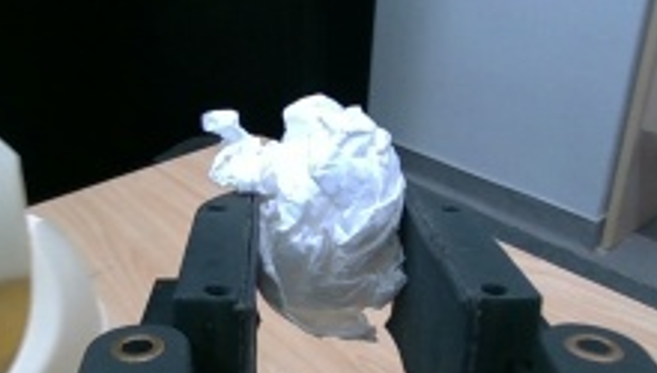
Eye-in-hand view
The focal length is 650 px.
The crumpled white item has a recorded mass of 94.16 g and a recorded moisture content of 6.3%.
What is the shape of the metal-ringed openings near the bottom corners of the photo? The metal-ringed openings are round.
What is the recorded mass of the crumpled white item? 94.16 g
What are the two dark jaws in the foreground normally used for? Gripping objects
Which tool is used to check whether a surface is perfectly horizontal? A spirit level
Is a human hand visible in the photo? No
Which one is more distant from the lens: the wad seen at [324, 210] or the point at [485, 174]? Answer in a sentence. That would be the point at [485, 174].
